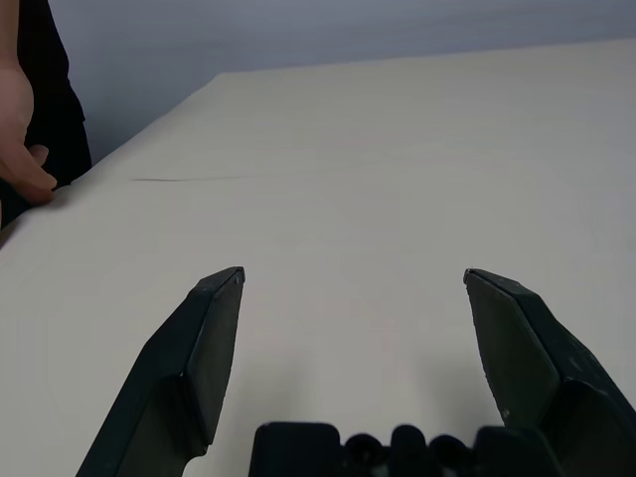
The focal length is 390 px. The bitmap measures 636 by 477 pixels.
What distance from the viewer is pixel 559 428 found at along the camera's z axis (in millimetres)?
75

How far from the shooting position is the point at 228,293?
0.345 ft

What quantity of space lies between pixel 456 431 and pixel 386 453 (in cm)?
9.8

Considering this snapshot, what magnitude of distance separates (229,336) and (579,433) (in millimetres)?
78

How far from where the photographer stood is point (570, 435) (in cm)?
7.3

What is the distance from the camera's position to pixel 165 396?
7.2 centimetres

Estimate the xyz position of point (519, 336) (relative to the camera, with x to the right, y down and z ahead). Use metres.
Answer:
(0.045, 0.021, 0.087)

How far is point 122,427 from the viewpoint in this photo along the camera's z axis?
0.063 metres

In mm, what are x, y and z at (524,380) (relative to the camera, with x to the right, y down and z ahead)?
(44, 30, 84)

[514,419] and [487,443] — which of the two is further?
[514,419]

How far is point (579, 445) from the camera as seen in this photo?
0.071 m

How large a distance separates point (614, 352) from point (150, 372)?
0.601 ft

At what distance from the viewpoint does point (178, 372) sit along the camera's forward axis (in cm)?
7.2

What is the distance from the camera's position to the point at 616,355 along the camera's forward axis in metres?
0.164

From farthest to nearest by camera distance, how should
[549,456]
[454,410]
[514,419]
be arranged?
1. [454,410]
2. [514,419]
3. [549,456]

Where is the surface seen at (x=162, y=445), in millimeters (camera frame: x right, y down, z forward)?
(-28, 37, 71)

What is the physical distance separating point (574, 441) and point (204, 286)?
3.37 inches

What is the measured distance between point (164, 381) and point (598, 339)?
0.597ft

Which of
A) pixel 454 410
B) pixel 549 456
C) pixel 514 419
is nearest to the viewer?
pixel 549 456

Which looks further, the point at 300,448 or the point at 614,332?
the point at 614,332

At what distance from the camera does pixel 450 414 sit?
14.8cm
